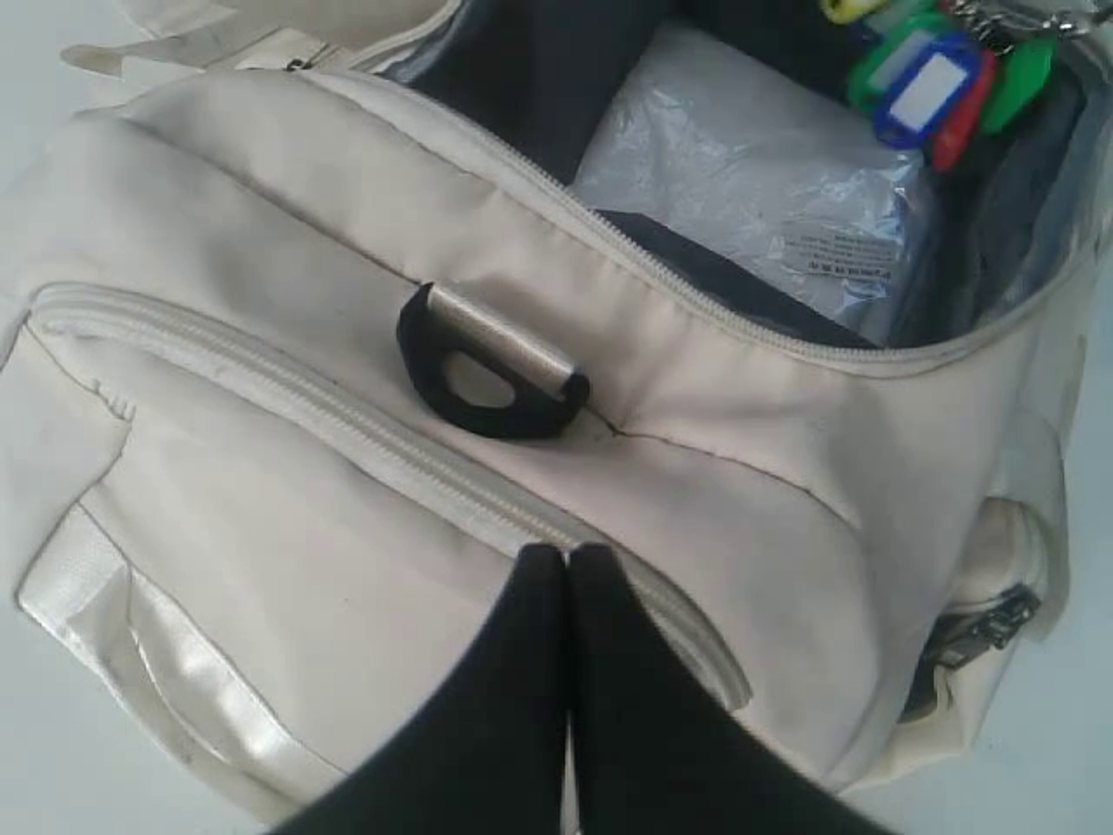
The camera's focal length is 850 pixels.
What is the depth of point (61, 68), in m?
0.420
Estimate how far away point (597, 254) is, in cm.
20.6
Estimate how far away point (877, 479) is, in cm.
19.7
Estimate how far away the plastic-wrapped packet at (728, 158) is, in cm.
41.9
